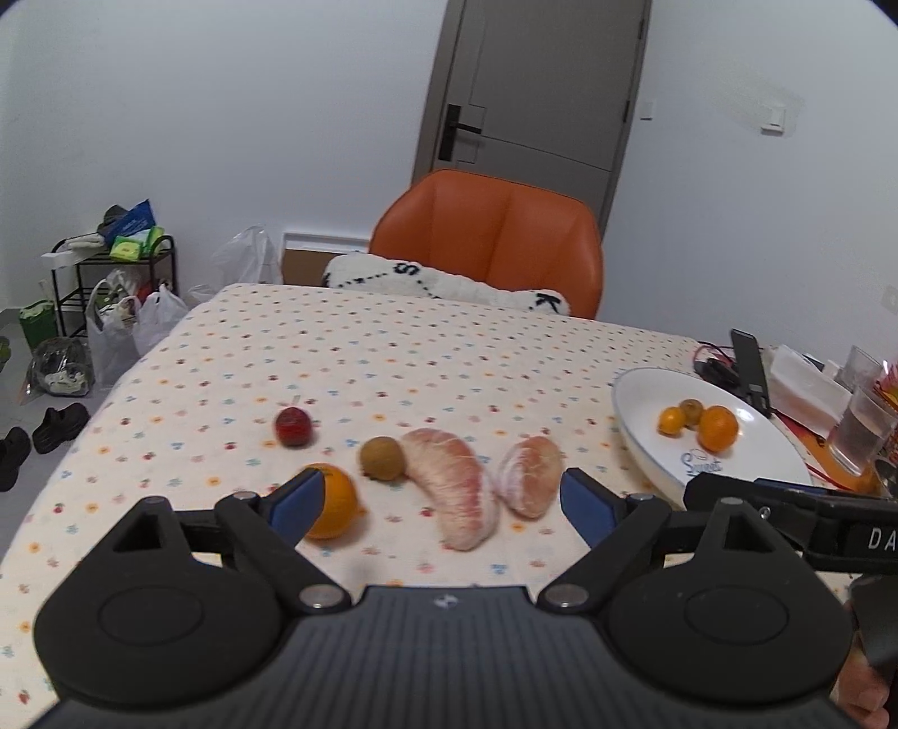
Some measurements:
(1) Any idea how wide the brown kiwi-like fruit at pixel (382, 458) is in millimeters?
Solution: 27
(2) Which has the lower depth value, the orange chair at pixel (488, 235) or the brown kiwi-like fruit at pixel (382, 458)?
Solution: brown kiwi-like fruit
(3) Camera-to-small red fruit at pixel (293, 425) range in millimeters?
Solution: 247
